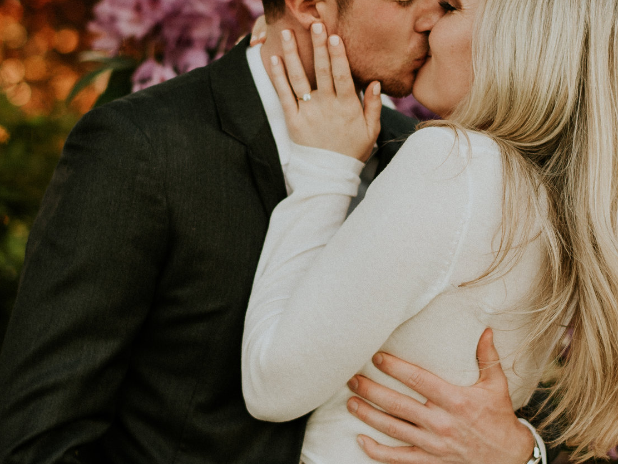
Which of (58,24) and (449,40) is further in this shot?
(58,24)

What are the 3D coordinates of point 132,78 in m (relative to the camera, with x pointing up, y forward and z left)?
(0.43, 2.56, 0.49)

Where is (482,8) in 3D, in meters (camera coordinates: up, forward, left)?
(0.41, 1.68, -0.32)

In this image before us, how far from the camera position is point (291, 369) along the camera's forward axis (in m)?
1.45

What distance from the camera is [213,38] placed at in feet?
8.16

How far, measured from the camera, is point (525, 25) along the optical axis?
1.61 m

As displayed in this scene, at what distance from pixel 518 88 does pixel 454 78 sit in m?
0.23

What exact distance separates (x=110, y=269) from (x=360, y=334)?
16.9 inches

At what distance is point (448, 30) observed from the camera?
1788mm

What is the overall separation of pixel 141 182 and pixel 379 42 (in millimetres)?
593

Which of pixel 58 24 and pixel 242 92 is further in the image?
pixel 58 24

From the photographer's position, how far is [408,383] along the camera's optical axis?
5.37 ft

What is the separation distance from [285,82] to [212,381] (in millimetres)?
563

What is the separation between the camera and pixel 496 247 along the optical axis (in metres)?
1.53

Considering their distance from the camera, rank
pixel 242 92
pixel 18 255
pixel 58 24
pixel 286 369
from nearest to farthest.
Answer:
pixel 286 369 < pixel 242 92 < pixel 18 255 < pixel 58 24

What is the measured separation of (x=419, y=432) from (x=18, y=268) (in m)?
1.77

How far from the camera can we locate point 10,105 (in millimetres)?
3222

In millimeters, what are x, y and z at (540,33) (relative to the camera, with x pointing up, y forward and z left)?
(350, 1599, -408)

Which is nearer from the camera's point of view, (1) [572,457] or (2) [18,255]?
(1) [572,457]

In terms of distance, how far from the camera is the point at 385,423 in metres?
1.65

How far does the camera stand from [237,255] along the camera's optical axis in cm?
162

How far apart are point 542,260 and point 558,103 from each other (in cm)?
27

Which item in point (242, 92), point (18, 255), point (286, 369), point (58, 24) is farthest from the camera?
point (58, 24)
